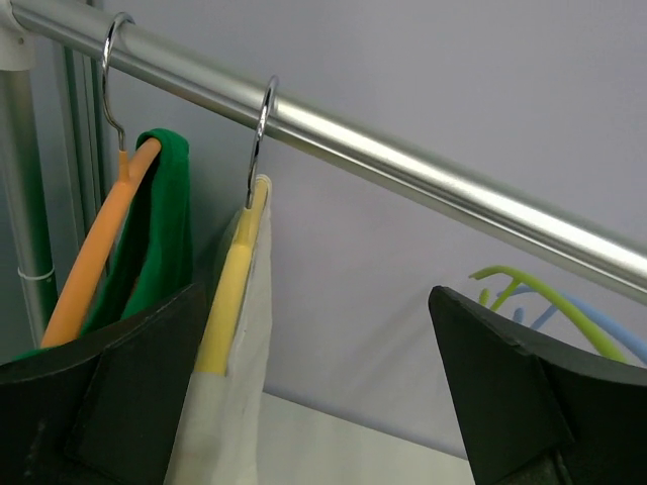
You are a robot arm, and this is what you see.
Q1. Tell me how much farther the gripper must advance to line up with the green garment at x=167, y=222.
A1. That'd be 11.0 cm.

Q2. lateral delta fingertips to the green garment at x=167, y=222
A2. 11.0 cm left, roughly.

